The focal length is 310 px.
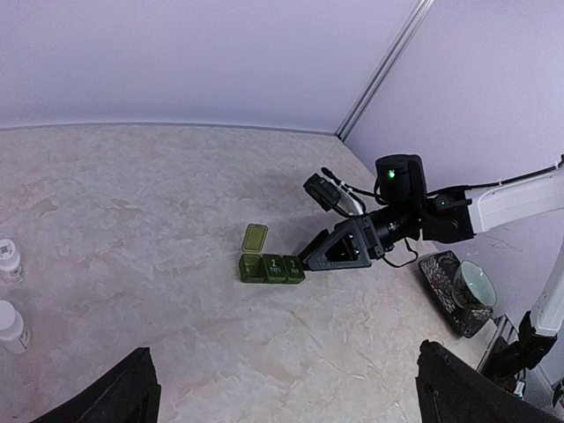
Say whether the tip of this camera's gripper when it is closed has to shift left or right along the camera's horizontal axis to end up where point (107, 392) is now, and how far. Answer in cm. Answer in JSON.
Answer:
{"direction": "left", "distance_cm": 4.7}

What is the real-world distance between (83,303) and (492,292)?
72.5 cm

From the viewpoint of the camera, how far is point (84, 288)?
292 mm

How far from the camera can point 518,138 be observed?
1.938 ft

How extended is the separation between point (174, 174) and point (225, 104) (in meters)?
0.257

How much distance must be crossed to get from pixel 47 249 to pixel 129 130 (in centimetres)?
29.4

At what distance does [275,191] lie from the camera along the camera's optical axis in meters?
0.580

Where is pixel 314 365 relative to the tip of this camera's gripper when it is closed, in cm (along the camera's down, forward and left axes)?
(14.0, 26.1, -3.8)

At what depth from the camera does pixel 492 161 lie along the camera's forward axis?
65.4cm

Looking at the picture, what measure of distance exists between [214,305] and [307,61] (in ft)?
1.952

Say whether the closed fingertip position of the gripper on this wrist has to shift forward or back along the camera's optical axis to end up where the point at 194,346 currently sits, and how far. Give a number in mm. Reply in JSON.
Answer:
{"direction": "forward", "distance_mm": 215}

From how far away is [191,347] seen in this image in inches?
12.12

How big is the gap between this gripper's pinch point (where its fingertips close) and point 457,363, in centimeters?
5.4

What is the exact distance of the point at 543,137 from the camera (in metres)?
0.541

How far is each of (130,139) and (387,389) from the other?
575 millimetres

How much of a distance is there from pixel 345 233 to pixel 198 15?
454mm

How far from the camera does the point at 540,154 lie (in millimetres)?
554

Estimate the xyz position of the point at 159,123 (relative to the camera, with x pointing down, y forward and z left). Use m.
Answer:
(-0.185, 0.601, 0.259)

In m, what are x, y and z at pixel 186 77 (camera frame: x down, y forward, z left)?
(-0.268, 0.560, 0.192)

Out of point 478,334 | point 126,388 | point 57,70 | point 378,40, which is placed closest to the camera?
point 126,388

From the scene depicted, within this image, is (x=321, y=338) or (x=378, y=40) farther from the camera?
(x=378, y=40)

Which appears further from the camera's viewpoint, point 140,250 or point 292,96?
point 292,96

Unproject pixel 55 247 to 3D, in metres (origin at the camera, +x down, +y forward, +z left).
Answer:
(0.042, 0.304, 0.274)

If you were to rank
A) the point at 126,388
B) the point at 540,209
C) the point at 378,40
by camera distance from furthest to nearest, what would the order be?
1. the point at 378,40
2. the point at 540,209
3. the point at 126,388

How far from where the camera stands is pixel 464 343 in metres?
0.506

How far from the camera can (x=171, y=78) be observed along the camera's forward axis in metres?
0.544

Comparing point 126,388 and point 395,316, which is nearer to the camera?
point 126,388
